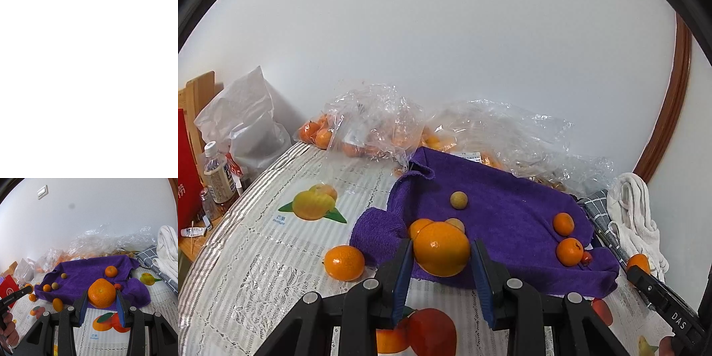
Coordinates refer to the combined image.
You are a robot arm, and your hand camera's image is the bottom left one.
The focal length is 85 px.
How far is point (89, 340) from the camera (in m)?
0.13
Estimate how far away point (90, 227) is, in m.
0.39
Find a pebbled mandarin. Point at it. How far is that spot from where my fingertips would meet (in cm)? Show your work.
Where the fingertips would meet: at (102, 294), depth: about 12.9 cm
Pebbled mandarin: at (101, 296), depth: about 10.2 cm
Ahead = object depth - fingertip depth = 10.2 - 12.9 = -2.7 cm
Right of the fingertips: about -0.1 cm
Down from the fingertips: about -0.6 cm
Total distance = sqrt(ahead^2 + right^2 + down^2) = sqrt((-2.7)^2 + (-0.1)^2 + (-0.6)^2) = 2.8 cm
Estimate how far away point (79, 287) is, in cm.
26.7
